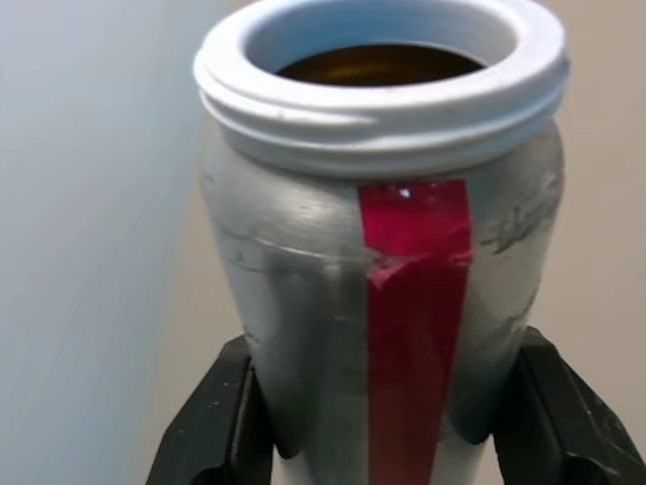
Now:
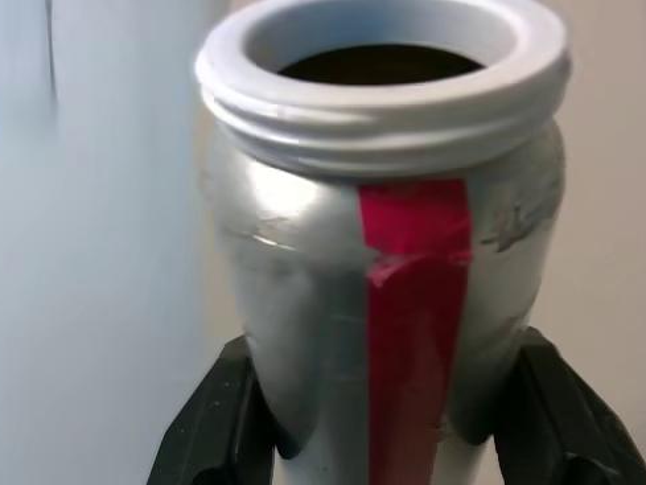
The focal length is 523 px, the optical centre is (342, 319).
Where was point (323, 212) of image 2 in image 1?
moved
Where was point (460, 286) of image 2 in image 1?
on the gripper
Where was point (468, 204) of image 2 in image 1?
on the gripper
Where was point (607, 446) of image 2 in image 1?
on the gripper
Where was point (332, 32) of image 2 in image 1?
moved
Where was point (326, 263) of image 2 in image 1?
moved
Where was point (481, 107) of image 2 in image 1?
on the gripper
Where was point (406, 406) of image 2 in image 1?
on the gripper
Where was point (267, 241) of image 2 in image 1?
moved
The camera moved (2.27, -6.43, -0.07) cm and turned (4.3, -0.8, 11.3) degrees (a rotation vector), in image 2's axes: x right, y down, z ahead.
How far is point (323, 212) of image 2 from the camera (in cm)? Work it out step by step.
In image 1: it moved, so can't triangulate
Depth ~ 5.9 cm
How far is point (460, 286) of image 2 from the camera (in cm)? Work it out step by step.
In image 1: it moves with the camera, so can't triangulate
Depth ~ 6.3 cm
